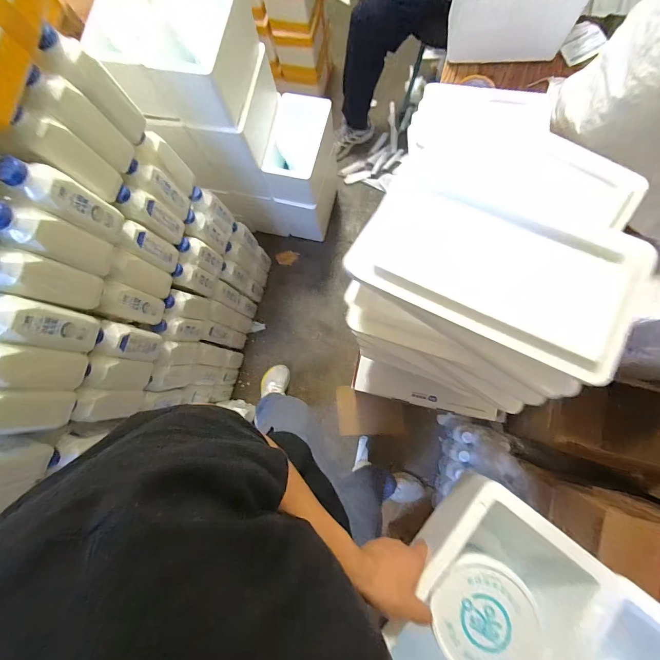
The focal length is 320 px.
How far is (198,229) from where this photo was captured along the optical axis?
35.76 inches

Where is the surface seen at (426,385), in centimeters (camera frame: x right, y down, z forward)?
(20.8, 12.0, 69.9)

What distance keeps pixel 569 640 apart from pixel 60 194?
914 mm

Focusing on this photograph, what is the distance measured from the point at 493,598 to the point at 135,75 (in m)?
1.14

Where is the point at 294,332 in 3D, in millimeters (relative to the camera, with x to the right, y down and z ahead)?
(-153, 10, 1409)

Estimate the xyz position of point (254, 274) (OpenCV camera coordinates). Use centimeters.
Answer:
(-30.4, -22.4, 130.0)

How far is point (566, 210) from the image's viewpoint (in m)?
0.46

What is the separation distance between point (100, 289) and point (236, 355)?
0.71 meters

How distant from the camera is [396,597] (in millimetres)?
354

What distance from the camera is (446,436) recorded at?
127.6 cm

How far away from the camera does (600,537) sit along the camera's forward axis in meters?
0.73

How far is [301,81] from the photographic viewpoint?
139.6 cm

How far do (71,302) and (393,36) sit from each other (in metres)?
1.32

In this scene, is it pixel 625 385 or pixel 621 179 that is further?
pixel 625 385

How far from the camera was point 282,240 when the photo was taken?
1.51 meters

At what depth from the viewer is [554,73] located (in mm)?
861

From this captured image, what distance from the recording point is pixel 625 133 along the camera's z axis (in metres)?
0.62

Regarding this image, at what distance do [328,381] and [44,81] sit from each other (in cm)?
115.1

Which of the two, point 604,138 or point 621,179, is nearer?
point 621,179

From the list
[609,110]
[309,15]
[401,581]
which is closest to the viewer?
[401,581]

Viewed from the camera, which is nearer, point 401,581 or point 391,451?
point 401,581

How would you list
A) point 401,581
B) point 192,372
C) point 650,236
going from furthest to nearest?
point 192,372 → point 650,236 → point 401,581

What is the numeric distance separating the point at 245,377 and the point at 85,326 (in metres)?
0.82
